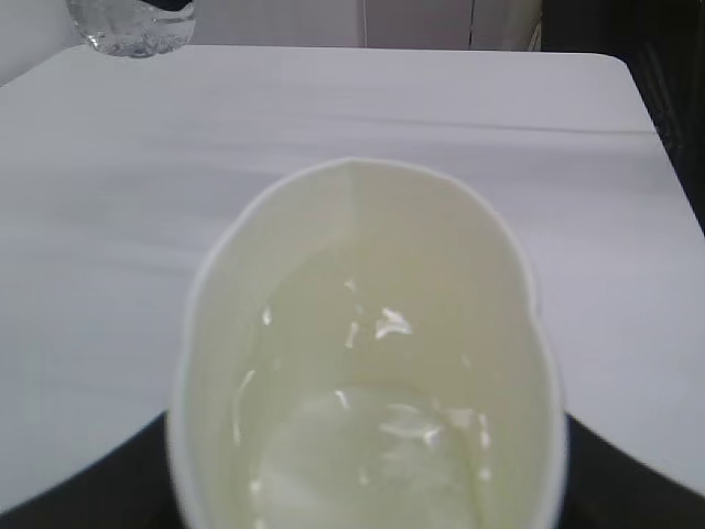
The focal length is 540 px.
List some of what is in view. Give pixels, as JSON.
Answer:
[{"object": "paper cup", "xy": [364, 277]}]

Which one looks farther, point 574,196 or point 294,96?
point 294,96

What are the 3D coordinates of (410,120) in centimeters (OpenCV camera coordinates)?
(4.4, -9.6, 41.3)

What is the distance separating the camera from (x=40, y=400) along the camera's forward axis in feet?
0.756

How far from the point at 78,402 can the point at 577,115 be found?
1.214ft

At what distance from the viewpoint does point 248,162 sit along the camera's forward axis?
0.376m

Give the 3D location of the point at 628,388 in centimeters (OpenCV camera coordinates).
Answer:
(11.1, 5.7, 22.0)

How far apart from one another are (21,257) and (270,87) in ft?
0.826

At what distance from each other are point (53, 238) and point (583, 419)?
29.3 cm

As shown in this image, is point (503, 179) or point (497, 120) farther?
point (497, 120)

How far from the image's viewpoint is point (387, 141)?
0.390m

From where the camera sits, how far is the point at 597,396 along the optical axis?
0.218 meters

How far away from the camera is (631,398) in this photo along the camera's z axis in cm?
21.7

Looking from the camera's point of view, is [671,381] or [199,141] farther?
[199,141]

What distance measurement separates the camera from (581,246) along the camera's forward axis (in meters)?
0.289

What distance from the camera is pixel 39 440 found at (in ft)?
0.707

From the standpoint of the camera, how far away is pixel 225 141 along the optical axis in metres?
0.403

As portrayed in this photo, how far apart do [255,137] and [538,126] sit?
20.8 cm
